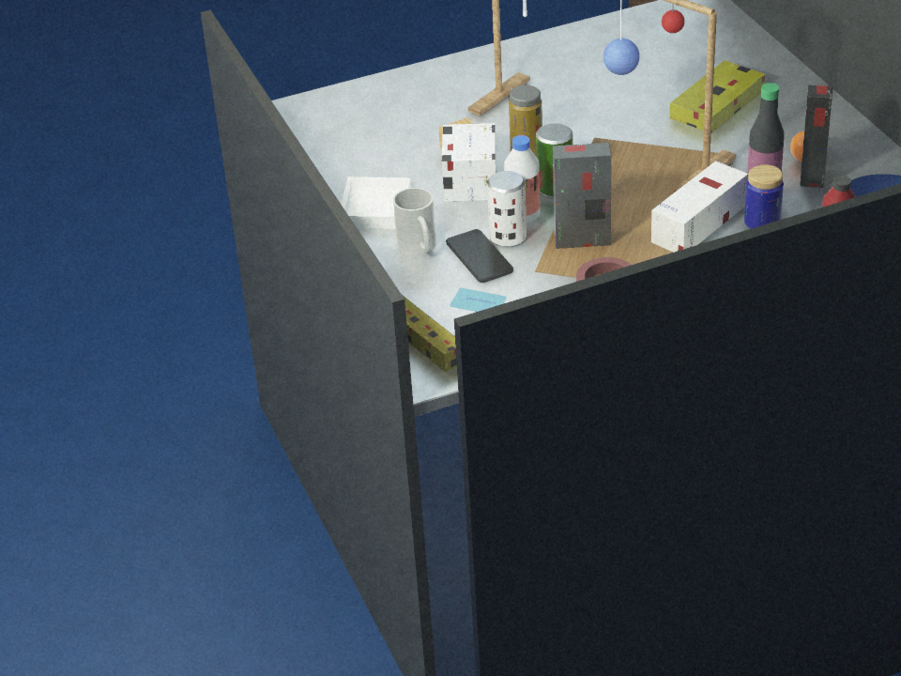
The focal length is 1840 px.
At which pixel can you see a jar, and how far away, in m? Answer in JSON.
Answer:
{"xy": [525, 114], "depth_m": 3.359}

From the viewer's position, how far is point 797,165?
338.7 centimetres

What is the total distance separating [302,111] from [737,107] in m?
0.85

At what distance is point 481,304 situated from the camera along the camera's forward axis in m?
3.11

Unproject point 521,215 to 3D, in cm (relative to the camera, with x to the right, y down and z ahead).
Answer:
(12.3, -21.3, 320.1)

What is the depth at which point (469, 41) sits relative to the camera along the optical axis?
5320 mm

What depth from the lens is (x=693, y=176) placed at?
10.991 ft

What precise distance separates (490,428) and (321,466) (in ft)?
3.53

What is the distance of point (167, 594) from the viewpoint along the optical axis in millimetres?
3683

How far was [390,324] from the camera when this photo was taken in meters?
2.81

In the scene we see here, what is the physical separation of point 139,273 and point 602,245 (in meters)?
1.67

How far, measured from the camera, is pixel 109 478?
3957 millimetres

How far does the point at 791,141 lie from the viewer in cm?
338.9

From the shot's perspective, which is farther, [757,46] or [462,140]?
[757,46]

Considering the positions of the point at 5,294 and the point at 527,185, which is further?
the point at 5,294

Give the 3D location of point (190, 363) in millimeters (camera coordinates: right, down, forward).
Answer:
(-601, 60, 4245)

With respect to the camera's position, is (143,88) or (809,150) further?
(143,88)

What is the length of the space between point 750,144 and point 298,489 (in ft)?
4.16
